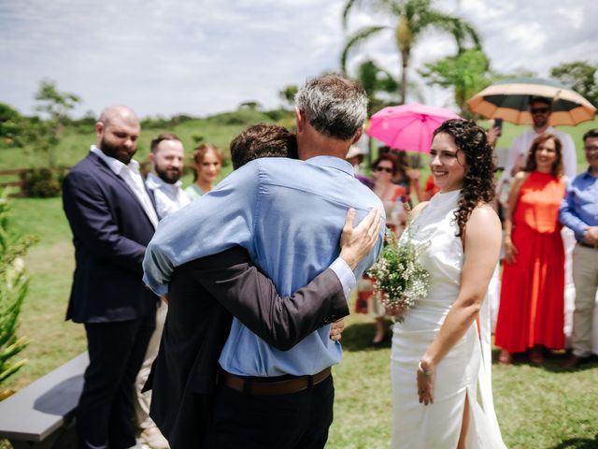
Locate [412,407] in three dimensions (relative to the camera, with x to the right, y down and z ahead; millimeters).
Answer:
(699, 1125, 2971)

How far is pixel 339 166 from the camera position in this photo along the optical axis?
1826 millimetres

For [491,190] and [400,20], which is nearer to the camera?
[491,190]

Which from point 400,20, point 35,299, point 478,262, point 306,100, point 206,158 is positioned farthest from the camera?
point 400,20

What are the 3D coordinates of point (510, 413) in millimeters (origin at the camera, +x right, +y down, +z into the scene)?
(1915, 1712, 4363)

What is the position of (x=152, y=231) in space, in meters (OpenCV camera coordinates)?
(-1.14, 0.05, 3.76)

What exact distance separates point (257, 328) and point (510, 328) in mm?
4809

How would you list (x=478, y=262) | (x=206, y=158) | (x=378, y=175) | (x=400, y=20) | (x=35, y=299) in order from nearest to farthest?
1. (x=478, y=262)
2. (x=206, y=158)
3. (x=378, y=175)
4. (x=35, y=299)
5. (x=400, y=20)

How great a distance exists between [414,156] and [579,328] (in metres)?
19.2

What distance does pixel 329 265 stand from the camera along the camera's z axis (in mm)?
1791

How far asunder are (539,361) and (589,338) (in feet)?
1.92

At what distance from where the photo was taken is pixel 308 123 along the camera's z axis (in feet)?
5.93

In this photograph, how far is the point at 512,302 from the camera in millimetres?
5645

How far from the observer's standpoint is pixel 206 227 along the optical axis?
1561mm

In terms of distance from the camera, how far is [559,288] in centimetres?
551

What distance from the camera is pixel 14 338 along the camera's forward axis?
13.0ft

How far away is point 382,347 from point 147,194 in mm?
3657

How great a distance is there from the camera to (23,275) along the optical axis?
14.0ft

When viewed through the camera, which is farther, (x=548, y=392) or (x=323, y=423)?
(x=548, y=392)

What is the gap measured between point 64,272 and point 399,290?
9.78 meters

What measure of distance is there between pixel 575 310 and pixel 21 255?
5.59m

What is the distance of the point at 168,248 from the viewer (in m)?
1.60

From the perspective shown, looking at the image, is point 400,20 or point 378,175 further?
point 400,20
